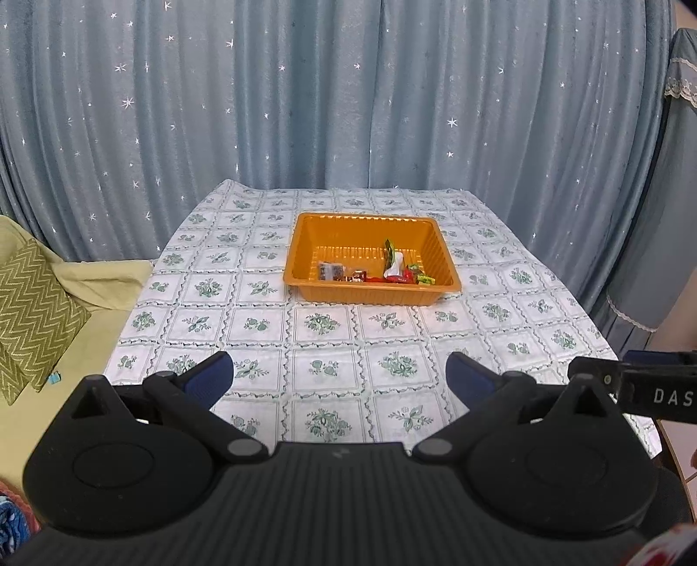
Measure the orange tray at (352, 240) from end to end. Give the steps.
Actual size ≈ 27.5 cm
Edge pixels: (287, 256), (453, 262)
Size in pixels = √((453 - 287)² + (262 - 256)²) = 166 px
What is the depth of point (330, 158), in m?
0.896
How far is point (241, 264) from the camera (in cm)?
60.7
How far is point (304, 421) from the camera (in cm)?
36.1
